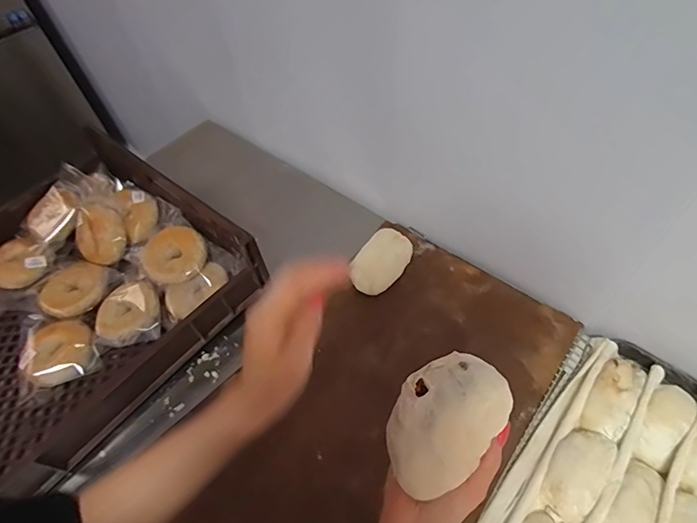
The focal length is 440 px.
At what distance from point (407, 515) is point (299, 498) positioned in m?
0.294

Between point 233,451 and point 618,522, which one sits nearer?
point 233,451

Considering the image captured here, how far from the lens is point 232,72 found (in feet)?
4.171

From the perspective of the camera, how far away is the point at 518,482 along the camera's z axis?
0.580 metres

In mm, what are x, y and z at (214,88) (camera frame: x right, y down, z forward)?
(-396, -517, 1344)

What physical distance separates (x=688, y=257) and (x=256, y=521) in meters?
0.802

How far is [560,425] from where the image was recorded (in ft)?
2.031

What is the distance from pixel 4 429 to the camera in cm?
67.5

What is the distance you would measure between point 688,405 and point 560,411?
17.3cm

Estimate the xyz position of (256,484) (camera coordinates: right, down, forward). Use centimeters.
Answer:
(-12.0, 29.4, 58.8)

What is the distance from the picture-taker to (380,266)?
2.532 ft

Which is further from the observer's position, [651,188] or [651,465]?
[651,188]

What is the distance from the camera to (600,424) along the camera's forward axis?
600mm

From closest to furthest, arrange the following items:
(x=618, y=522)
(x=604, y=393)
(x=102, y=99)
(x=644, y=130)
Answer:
(x=618, y=522)
(x=604, y=393)
(x=644, y=130)
(x=102, y=99)

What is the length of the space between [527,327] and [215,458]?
534 mm

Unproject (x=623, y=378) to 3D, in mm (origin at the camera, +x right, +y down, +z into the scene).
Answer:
(412, 175, 626)

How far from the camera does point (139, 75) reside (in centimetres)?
130.1

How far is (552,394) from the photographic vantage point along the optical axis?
662mm

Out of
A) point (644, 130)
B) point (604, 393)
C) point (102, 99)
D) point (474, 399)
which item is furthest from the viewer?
point (102, 99)

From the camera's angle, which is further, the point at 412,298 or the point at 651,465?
the point at 412,298

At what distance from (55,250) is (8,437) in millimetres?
318

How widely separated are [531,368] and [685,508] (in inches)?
9.69

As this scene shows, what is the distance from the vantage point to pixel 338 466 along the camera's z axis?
2.026 ft
